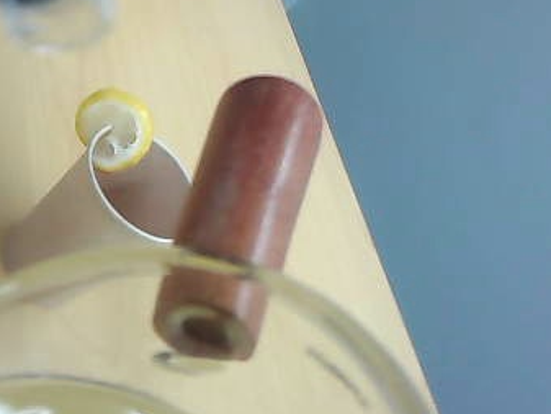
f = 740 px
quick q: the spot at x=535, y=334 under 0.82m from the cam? no
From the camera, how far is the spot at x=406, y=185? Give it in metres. Approximately 2.2m.
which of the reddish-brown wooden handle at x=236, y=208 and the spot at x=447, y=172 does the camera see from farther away The spot at x=447, y=172 is more distant.
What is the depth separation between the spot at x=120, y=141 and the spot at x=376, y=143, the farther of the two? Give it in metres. The spot at x=376, y=143 sits 1.9m further back.
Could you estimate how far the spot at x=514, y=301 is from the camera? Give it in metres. Looks like 1.8m.
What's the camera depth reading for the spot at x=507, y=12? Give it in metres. Its depth is about 2.1m.
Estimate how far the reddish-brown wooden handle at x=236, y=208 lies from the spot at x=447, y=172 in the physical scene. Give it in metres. Roughly 2.0m.
